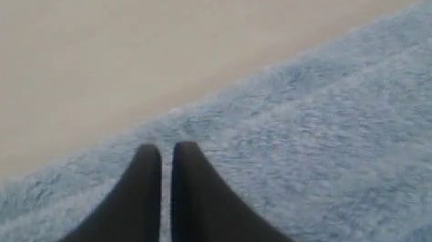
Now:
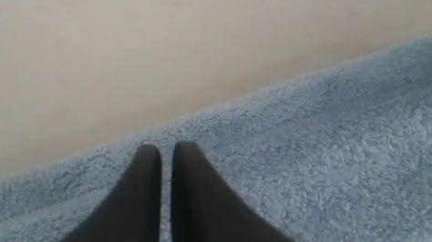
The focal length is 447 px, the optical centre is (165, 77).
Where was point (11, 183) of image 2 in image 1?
out of view
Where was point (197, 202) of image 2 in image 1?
on the gripper
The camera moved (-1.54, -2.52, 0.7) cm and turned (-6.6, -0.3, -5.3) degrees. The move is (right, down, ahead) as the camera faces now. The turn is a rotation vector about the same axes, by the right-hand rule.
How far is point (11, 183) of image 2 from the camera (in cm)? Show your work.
Same point in image 1: out of view, so can't triangulate
Depth by eye ≈ 20.4 cm
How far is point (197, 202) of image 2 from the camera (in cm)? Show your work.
Same point in image 1: it moves with the camera, so can't triangulate
Depth by eye ≈ 8.4 cm
